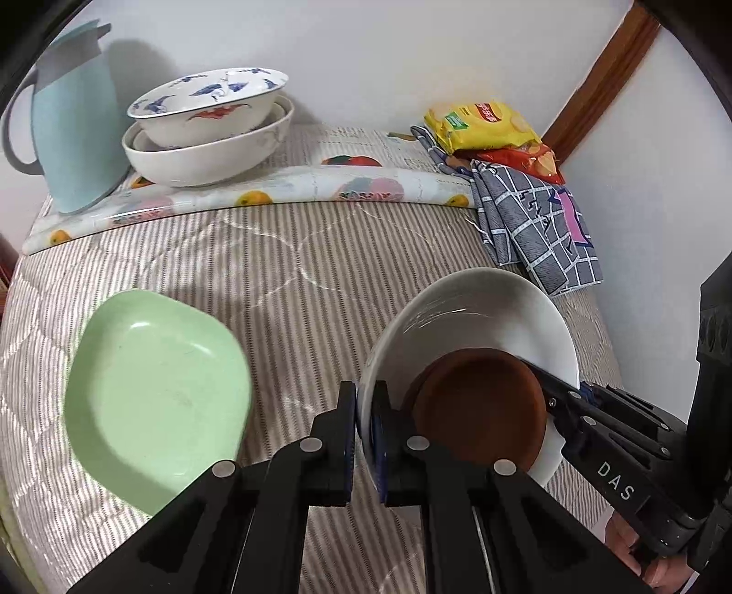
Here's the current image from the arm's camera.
**Question:** In this picture, how far from the camera is the point at x=498, y=149?
**Answer:** 35.8 cm

**Question:** How far is the point at x=429, y=329 to the point at x=468, y=389?
**Answer:** 3.6 cm

**Question:** Distance of the point at x=459, y=341 from the lens?
**Answer:** 14.4 cm

**Question:** depth from camera for the point at x=314, y=188
**Answer:** 25.8 cm

**Question:** distance camera the point at x=429, y=329
**Answer:** 13.7 cm

**Question:** The point at x=468, y=389 or the point at x=391, y=218: which one is farther away from the camera?
**Answer:** The point at x=391, y=218

**Question:** How much is the distance from the point at x=314, y=188 to the point at x=498, y=149?
**Answer:** 32.3 cm

**Question:** how far is it the point at x=459, y=341 to the point at x=391, y=218
**Answer:** 19.8 cm

